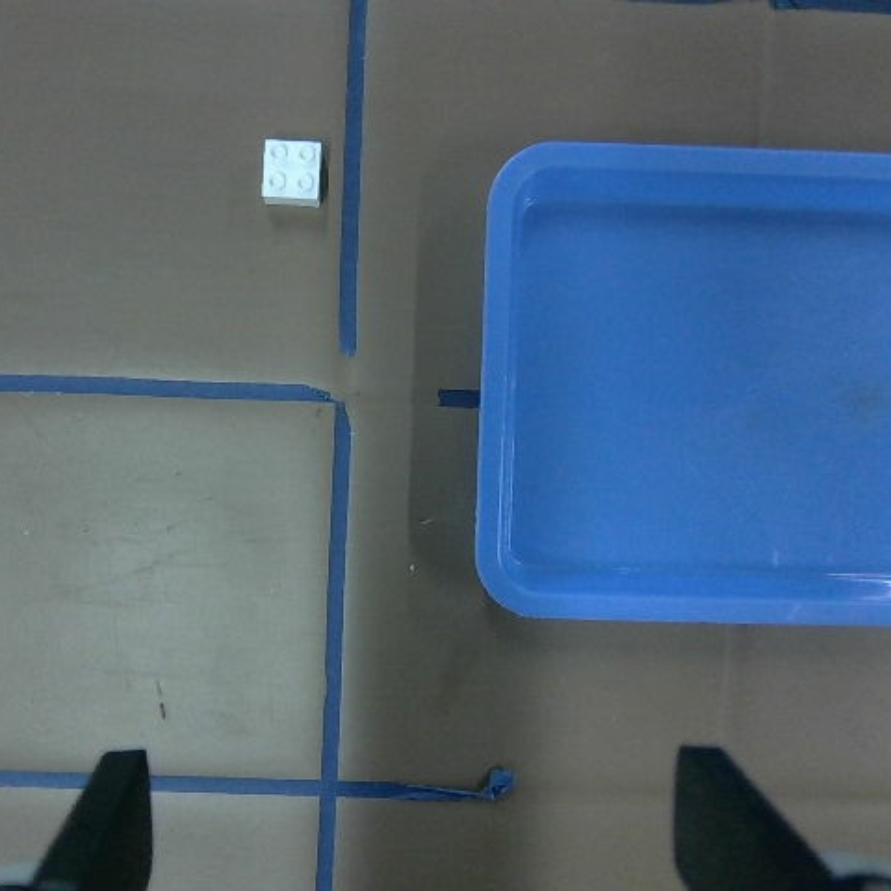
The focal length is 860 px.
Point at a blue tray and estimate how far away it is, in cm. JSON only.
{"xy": [710, 372], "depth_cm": 51.1}
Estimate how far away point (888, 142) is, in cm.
50.7
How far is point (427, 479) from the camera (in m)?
0.517
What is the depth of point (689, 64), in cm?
50.5
